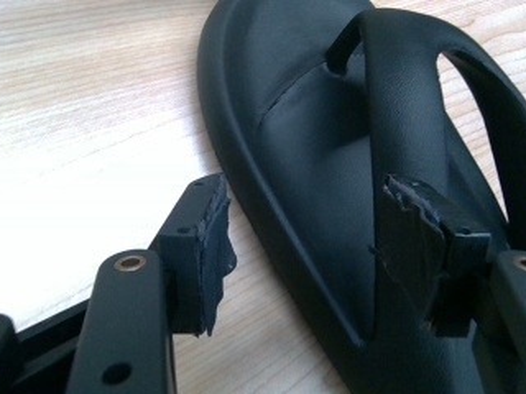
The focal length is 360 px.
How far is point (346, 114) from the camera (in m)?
0.173
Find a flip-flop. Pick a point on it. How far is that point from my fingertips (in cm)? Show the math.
Where the fingertips would meet: pixel (301, 203), depth ≈ 11.2 cm
Flip-flop: pixel (326, 119), depth ≈ 16.9 cm
Forward = object depth − fingertip depth = 16.9 − 11.2 = 5.7 cm
Right of the fingertips ≈ 1.7 cm
Down from the fingertips ≈ -3.9 cm
Straight-line distance = √(forward² + right² + down²) = √(5.7² + 1.7² + (-3.9)²) = 7.1 cm
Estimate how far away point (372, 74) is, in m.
0.115
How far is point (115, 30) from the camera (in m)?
0.159
